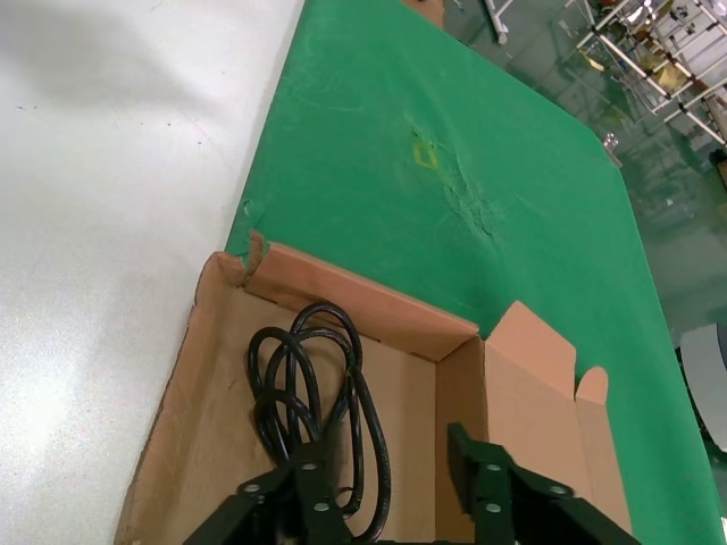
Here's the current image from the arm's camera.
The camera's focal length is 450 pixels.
The spot at x=285, y=124 appears at a camera distance of 41.2 cm.
The box at x=366, y=315 appears at a camera distance of 32.8 cm.
The spot at x=268, y=38 appears at a camera distance of 46.2 cm.
